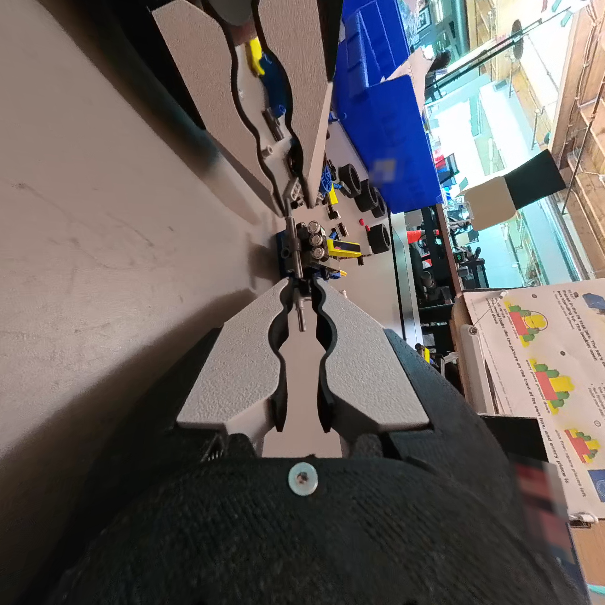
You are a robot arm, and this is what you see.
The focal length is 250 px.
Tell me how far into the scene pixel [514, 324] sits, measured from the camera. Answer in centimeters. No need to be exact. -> 37
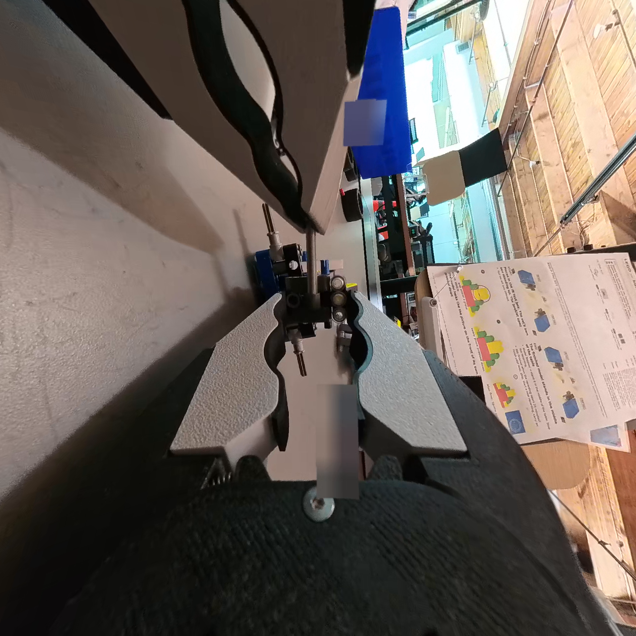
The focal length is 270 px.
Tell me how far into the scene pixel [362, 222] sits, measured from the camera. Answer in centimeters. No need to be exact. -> 53
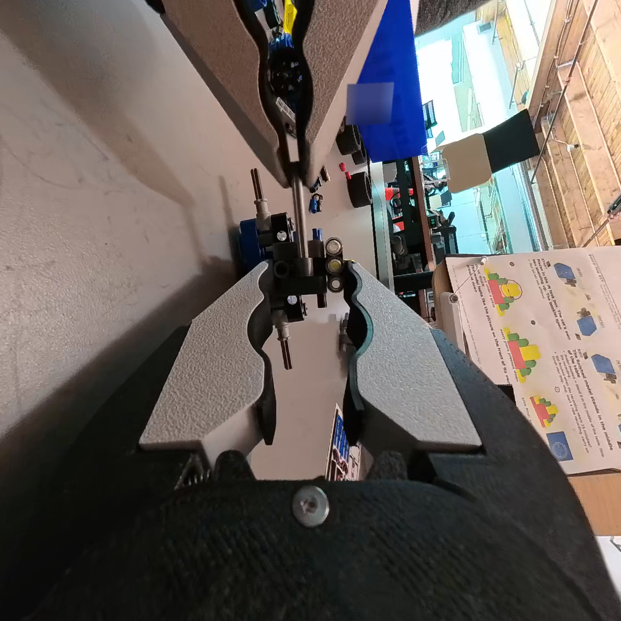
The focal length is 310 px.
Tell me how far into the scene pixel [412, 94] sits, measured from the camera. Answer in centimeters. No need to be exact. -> 42
